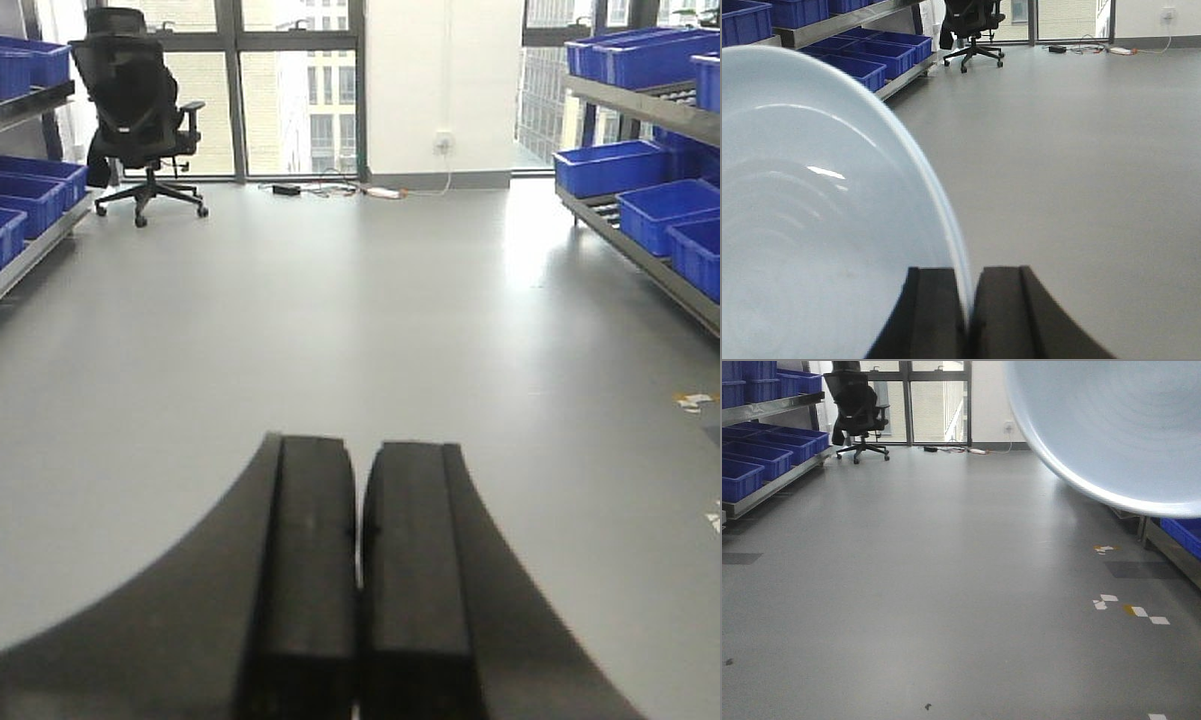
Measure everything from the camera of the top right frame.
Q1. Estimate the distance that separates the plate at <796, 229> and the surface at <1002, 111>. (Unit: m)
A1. 3.01

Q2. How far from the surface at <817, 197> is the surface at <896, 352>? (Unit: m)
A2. 0.12

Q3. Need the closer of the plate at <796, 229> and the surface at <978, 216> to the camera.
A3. plate at <796, 229>

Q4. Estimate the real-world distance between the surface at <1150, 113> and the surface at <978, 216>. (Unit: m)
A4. 1.49

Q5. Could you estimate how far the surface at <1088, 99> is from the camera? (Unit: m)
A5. 3.16

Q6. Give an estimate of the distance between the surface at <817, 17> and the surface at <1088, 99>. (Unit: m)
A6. 1.85

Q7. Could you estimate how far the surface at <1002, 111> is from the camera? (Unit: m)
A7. 3.15

